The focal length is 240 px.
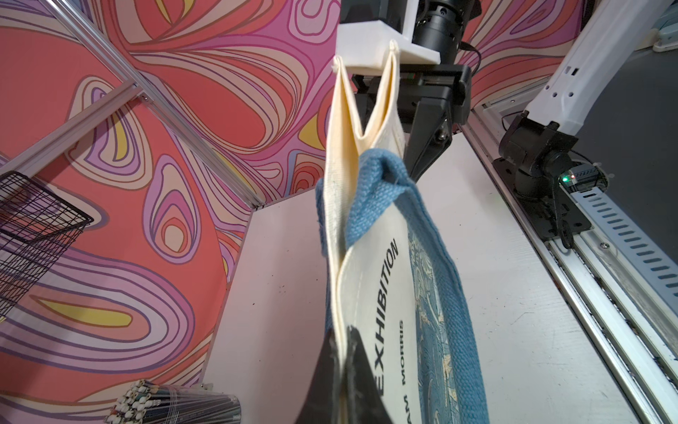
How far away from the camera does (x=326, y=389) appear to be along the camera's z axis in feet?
0.211

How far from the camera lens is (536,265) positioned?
1.276ft

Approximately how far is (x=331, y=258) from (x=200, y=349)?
2.198ft

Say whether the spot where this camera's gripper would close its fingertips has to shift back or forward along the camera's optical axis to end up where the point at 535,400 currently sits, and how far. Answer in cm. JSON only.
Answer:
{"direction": "forward", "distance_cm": 20.6}

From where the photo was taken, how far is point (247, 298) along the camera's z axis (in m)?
0.614

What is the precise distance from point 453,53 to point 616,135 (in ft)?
1.588

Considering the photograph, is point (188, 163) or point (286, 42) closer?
point (286, 42)

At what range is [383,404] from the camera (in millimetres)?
60

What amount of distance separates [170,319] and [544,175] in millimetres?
789

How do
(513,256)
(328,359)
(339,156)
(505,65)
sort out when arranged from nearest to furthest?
(328,359)
(339,156)
(513,256)
(505,65)

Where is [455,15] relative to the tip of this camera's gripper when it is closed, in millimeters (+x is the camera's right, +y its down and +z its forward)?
(100, -209, 112)

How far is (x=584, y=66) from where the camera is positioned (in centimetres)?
30.4

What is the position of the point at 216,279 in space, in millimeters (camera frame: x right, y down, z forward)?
(-354, 190, 674)

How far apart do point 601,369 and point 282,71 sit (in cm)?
75.5

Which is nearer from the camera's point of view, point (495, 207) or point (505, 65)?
point (495, 207)

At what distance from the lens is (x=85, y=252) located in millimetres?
448

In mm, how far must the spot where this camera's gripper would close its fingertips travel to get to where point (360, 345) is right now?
16

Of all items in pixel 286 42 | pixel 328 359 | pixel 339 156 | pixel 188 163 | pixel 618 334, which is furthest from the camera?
pixel 188 163

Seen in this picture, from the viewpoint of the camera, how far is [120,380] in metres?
0.439

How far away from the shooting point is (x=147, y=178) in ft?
1.923

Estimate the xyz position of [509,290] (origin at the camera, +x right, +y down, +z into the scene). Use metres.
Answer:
(0.273, 0.124, 0.384)

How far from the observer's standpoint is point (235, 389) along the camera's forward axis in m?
0.483

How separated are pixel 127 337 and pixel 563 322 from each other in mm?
752

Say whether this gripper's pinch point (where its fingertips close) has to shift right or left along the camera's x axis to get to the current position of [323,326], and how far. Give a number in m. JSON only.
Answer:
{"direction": "left", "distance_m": 0.035}

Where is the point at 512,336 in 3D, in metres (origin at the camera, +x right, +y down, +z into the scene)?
(0.253, 0.176, 0.348)

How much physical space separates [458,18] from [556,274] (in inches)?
14.97

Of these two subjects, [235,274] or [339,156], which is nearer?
[339,156]
